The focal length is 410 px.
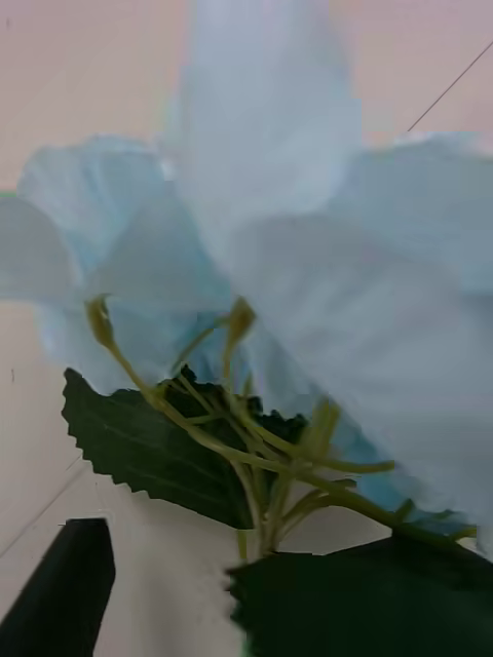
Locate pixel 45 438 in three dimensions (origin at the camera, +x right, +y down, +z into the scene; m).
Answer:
(-0.079, 0.044, 0.162)

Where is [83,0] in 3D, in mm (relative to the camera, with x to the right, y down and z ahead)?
(-75, -158, 192)

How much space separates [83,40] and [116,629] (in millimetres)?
248

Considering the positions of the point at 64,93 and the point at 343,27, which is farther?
the point at 64,93

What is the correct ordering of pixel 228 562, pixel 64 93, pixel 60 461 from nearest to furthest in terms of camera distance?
pixel 228 562 → pixel 60 461 → pixel 64 93

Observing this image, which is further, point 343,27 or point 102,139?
point 102,139

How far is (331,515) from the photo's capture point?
0.118 meters

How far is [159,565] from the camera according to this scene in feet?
0.455

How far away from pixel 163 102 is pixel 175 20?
3.9 cm

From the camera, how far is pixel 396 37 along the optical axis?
139mm

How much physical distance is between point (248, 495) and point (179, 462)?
21 millimetres

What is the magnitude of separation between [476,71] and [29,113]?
0.623 feet

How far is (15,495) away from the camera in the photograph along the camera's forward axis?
0.163 m

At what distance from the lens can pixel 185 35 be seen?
0.169 meters

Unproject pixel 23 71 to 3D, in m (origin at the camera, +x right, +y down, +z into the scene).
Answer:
(-0.108, -0.129, 0.198)

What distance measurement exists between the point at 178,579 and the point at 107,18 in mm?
238

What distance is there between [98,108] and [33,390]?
127 mm

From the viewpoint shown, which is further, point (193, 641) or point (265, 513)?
point (193, 641)

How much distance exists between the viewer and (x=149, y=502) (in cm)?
14.3

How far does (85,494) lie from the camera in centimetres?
15.2

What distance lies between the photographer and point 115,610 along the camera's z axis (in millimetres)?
142

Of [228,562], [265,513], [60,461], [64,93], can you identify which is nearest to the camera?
[265,513]

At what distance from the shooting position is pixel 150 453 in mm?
115
